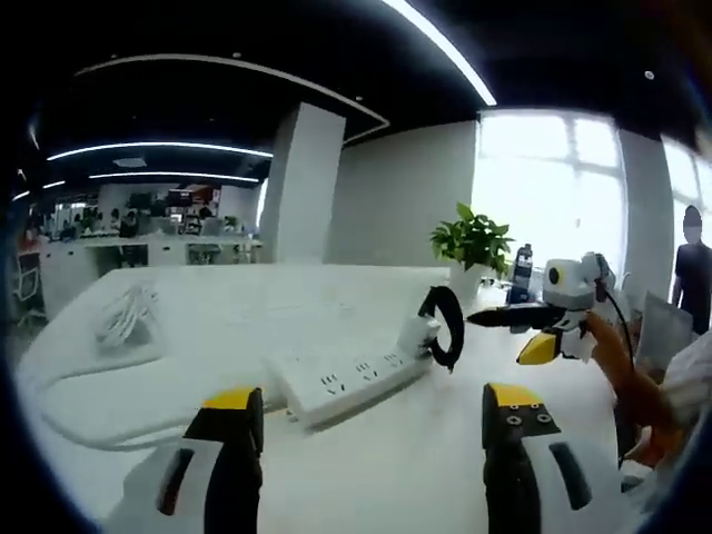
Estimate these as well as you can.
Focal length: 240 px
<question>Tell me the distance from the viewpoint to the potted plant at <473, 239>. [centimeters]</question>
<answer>about 86.7 centimeters</answer>
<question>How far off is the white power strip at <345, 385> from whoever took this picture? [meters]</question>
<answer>about 0.212 meters</answer>
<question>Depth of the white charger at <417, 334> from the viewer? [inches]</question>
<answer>about 11.1 inches</answer>
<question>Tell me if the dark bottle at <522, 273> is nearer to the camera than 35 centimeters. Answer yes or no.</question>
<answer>no</answer>
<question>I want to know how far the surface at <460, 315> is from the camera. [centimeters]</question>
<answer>about 23.4 centimeters</answer>
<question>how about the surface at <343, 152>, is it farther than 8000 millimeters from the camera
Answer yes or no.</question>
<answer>no</answer>
